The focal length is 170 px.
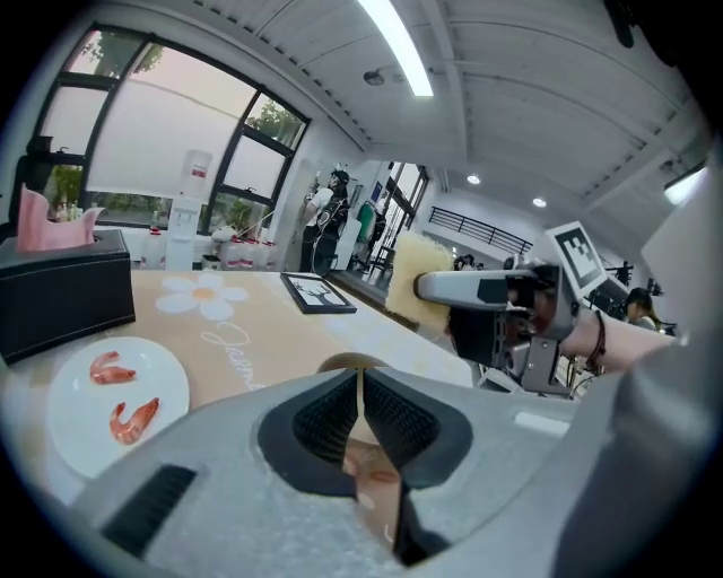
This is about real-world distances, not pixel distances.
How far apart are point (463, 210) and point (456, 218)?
32.0 cm

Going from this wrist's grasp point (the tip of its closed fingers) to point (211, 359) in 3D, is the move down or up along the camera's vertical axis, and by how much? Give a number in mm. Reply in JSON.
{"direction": "down", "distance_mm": 37}

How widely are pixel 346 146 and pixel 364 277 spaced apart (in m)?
2.673

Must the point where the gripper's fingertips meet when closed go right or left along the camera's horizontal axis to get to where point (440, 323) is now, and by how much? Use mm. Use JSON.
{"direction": "right", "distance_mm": 72}

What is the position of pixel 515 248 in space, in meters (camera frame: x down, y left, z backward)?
(-1.033, -4.350, -3.825)

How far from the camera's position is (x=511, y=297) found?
12.0 cm

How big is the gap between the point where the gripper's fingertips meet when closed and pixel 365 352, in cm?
21.3

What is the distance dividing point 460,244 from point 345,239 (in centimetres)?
367.6

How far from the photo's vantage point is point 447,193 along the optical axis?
468.2 cm

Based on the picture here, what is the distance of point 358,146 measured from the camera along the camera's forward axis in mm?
2749

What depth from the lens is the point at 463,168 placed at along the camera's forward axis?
212.9 centimetres

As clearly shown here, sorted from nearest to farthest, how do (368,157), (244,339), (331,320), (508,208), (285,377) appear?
(285,377), (244,339), (331,320), (368,157), (508,208)

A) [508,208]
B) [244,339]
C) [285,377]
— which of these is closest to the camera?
[285,377]

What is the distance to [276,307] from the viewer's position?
1.079 feet

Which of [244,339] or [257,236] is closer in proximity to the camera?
[244,339]

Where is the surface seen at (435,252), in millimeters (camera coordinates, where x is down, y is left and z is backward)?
(-32, -71, -157)

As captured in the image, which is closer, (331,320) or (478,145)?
(331,320)

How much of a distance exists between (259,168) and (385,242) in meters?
3.771

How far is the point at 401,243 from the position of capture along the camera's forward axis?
6.72 inches

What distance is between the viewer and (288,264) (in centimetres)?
238.1

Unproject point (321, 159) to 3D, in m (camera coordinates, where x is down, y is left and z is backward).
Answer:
(-1.805, 0.584, -2.093)

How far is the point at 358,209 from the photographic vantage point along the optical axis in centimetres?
314.0

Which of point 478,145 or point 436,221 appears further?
point 436,221

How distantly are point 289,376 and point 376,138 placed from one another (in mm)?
3809

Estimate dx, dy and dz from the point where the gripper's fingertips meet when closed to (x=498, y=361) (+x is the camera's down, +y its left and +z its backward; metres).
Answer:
(0.026, -0.134, -0.031)

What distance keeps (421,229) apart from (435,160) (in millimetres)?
2912

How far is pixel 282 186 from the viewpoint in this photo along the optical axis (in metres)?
2.320
